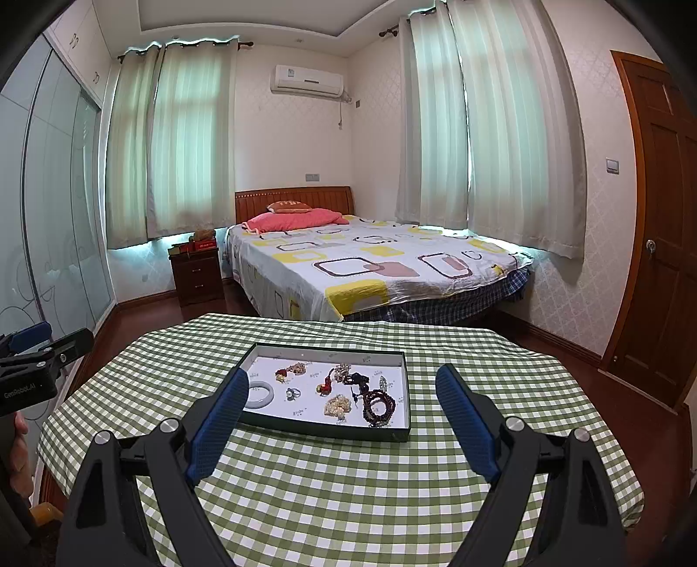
distance camera the surface at 457,231
Reply in plain English.
Answer:
I'd estimate 1.84 metres.
how far away is the dark-rimmed tray at 323,430 from the camera in this shot
Reply in plain English.
Answer:
It's about 0.35 metres away.
Tell me how far into the scene the surface at 196,136 sits, measured from the camera. Reply in plain English.
Answer:
Maybe 1.88 metres.
how far away is the dark-rimmed tray at 323,430 from the surface at 144,390
Reply in plain English.
Answer:
Approximately 0.40 metres.
Note to self: check how much farther the surface at 434,176 is from the camera than the surface at 521,185. Reply in plain English.
Answer:
Looks like 0.58 metres.
depth from camera for the surface at 449,237
Reply in plain English.
Answer:
Close to 1.72 metres.
Going by depth from the camera, is the surface at 318,259 the nearer one relative to the surface at 144,390?
Answer:
No
Say how far the surface at 449,237 is from the surface at 457,231. Reply in plain English.
Answer:
It's about 0.19 metres.
